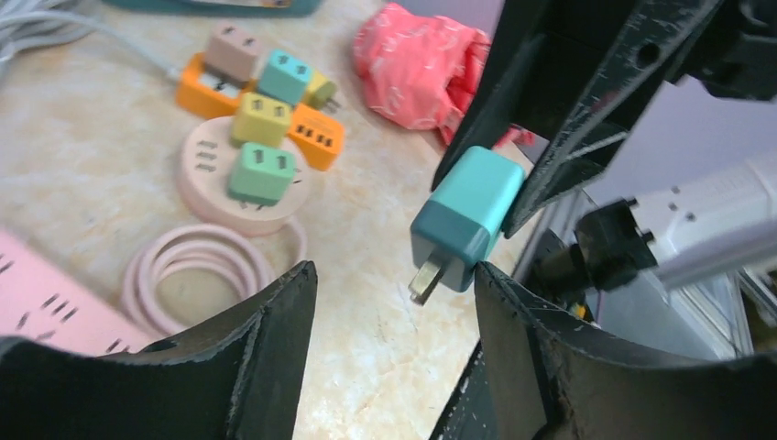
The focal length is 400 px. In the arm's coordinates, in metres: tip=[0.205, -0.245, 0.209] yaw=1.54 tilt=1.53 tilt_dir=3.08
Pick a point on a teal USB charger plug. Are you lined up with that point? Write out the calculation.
Teal USB charger plug: pixel (465, 213)
Where the gripper would land if it went straight down: (394, 271)
Gap right in the picture ≈ 0.010 m
Gap up in the picture ≈ 0.010 m
Picture right, in the arm's axes = (cos(yaw), sin(yaw)) = (cos(1.54), sin(1.54)) = (0.031, 1.000)
Picture up, in the arm's axes = (-sin(yaw), cos(yaw)) = (-1.000, 0.031)
Move = gap right × picture right + gap up × picture up = 0.010 × (0.031, 1.000) + 0.010 × (-1.000, 0.031) = (-0.010, 0.010) m
Goal = tip + move = (0.205, -0.245) + (-0.010, 0.010) = (0.195, -0.235) m
Length of the move = √((-0.010)² + 0.010²) = 0.014 m
Lined up (within 0.02 m)? 0.014 < 0.02, so yes
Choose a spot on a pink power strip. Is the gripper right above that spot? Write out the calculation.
Pink power strip: pixel (46, 307)
Where the gripper would land if it went straight down: (394, 271)
Gap right in the picture ≈ -0.131 m
Gap up in the picture ≈ 0.018 m, after correcting for the viewing angle (in raw pixels, the point is below the landing spot)
Picture right, in the arm's axes = (cos(yaw), sin(yaw)) = (cos(1.54), sin(1.54)) = (0.031, 1.000)
Picture up, in the arm's axes = (-sin(yaw), cos(yaw)) = (-1.000, 0.031)
Move = gap right × picture right + gap up × picture up = -0.131 × (0.031, 1.000) + 0.018 × (-1.000, 0.031) = (-0.022, -0.130) m
Goal = tip + move = (0.205, -0.245) + (-0.022, -0.130) = (0.183, -0.375) m
Length of the move = √((-0.022)² + (-0.130)²) = 0.132 m
Lined up (within 0.02 m)? 0.132 ≥ 0.02, so no
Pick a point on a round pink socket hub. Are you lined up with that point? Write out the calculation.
Round pink socket hub: pixel (203, 180)
Where the gripper would land if it went straight down: (394, 271)
Gap right in the picture ≈ -0.081 m
Gap up in the picture ≈ 0.138 m
Picture right, in the arm's axes = (cos(yaw), sin(yaw)) = (cos(1.54), sin(1.54)) = (0.031, 1.000)
Picture up, in the arm's axes = (-sin(yaw), cos(yaw)) = (-1.000, 0.031)
Move = gap right × picture right + gap up × picture up = -0.081 × (0.031, 1.000) + 0.138 × (-1.000, 0.031) = (-0.141, -0.077) m
Goal = tip + move = (0.205, -0.245) + (-0.141, -0.077) = (0.064, -0.322) m
Length of the move = √((-0.141)² + (-0.077)²) = 0.161 m
Lined up (within 0.02 m)? 0.161 ≥ 0.02, so no
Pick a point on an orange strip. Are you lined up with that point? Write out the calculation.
Orange strip: pixel (316, 133)
Where the gripper would land if it went straight down: (394, 271)
Gap right in the picture ≈ 0.000 m
Gap up in the picture ≈ 0.239 m
Picture right, in the arm's axes = (cos(yaw), sin(yaw)) = (cos(1.54), sin(1.54)) = (0.031, 1.000)
Picture up, in the arm's axes = (-sin(yaw), cos(yaw)) = (-1.000, 0.031)
Move = gap right × picture right + gap up × picture up = 0.000 × (0.031, 1.000) + 0.239 × (-1.000, 0.031) = (-0.239, 0.007) m
Goal = tip + move = (0.205, -0.245) + (-0.239, 0.007) = (-0.034, -0.238) m
Length of the move = √((-0.239)² + 0.007²) = 0.239 m
Lined up (within 0.02 m)? 0.239 ≥ 0.02, so no
